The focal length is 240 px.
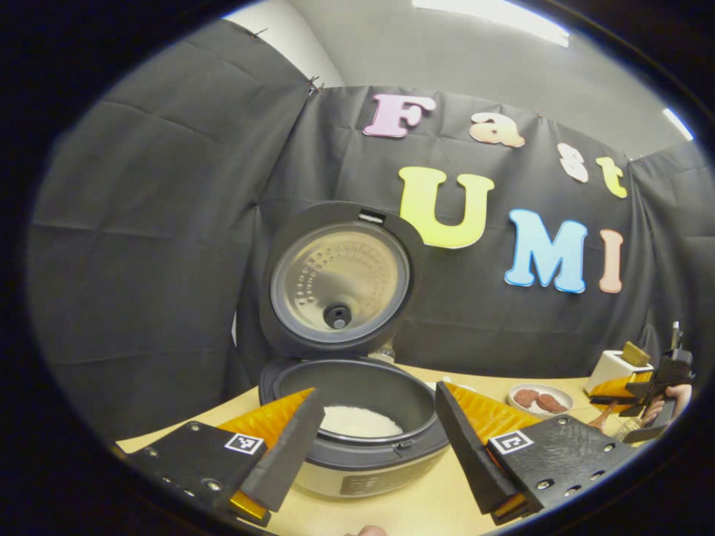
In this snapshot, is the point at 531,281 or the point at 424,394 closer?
the point at 424,394

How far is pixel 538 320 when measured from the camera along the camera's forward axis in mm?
666

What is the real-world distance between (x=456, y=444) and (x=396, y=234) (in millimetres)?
289

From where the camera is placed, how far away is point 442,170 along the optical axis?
80.1cm

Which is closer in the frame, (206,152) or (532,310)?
(206,152)

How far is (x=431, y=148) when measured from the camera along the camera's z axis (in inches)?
32.42

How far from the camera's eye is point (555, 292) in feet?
2.141

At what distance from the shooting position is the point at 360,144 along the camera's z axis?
2.860ft

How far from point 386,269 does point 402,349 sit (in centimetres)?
53.5

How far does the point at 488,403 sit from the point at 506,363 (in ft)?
2.719

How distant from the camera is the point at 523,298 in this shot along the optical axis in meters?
0.690

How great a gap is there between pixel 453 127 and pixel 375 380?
1.099 m

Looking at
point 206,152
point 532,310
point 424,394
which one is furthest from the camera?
point 532,310

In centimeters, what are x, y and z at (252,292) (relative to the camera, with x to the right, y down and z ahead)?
(-39.2, 10.3, 82.3)

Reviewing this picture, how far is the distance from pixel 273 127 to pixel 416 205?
74.2 cm

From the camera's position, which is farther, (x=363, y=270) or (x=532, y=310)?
(x=532, y=310)

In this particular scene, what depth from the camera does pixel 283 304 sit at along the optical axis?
318 millimetres

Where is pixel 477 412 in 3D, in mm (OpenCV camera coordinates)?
(59, 83, 87)

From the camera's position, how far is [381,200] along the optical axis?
82.0 centimetres

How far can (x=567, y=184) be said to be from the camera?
0.650m

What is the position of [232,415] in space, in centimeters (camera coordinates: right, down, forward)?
(-23.4, 29.7, 30.7)

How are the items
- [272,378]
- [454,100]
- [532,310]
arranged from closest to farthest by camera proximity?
[272,378] → [532,310] → [454,100]

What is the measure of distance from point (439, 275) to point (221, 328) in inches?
30.22
